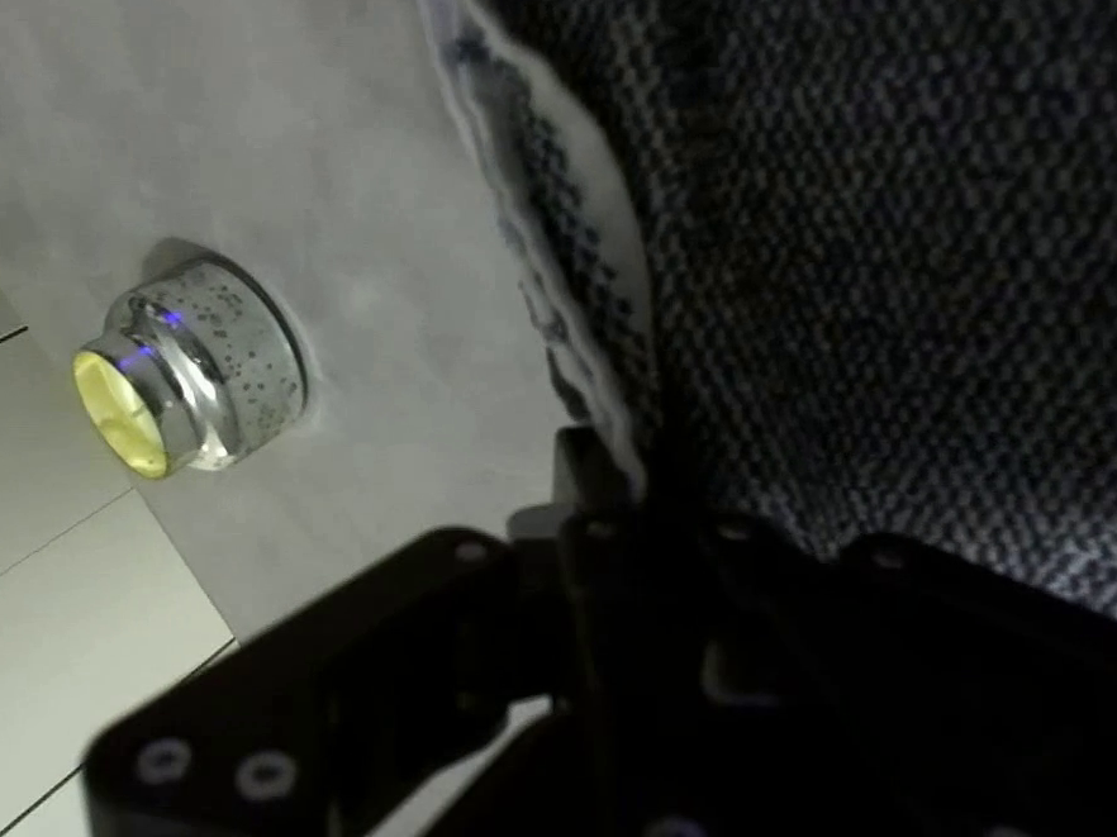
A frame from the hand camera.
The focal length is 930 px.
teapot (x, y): Not in this picture.
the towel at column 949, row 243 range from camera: 154 mm.
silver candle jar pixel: column 208, row 370
